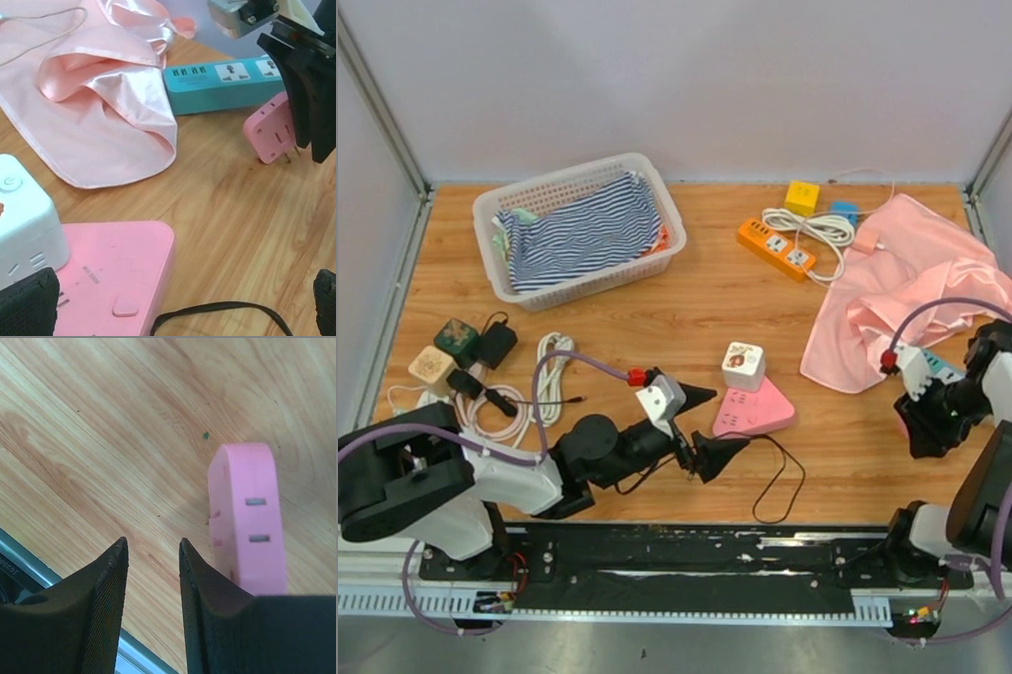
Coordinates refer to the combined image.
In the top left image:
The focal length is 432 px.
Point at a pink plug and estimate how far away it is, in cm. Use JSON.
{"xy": [271, 128], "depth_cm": 42.9}
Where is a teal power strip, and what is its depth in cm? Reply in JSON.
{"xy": [224, 80], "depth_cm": 47.9}
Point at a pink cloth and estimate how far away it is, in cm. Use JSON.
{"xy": [95, 80], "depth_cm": 43.7}
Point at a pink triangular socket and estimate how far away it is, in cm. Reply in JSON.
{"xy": [120, 299], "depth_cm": 25.8}
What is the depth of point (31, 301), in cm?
12.5
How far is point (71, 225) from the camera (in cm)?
29.2
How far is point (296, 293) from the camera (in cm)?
34.4
